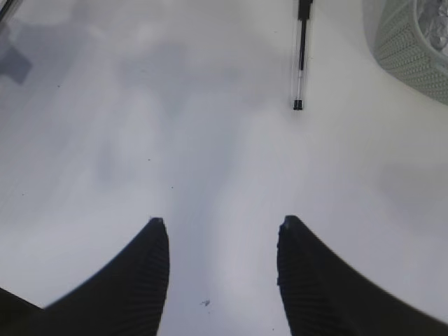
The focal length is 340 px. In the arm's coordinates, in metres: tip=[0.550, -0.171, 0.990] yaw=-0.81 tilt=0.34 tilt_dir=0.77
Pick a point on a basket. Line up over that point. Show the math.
Basket: at (405, 49)
Spot straight below the gripper: (218, 164)
Error right in the picture ≈ 0.138 m
Error up in the picture ≈ 0.091 m
Picture right, in the arm's axes = (cos(yaw), sin(yaw)) = (cos(-0.81), sin(-0.81)) = (0.689, -0.724)
Picture up, in the arm's axes = (-sin(yaw), cos(yaw)) = (0.724, 0.689)
Move = error right × picture right + error up × picture up = 0.138 × (0.689, -0.724) + 0.091 × (0.724, 0.689) = (0.161, -0.037) m
New position = tip + move = (0.550, -0.171) + (0.161, -0.037) = (0.711, -0.208) m
Length of the move = √(0.161² + (-0.037)²) = 0.165 m
Lined up before moving (within 0.02 m)? 0.165 ≥ 0.02, so no
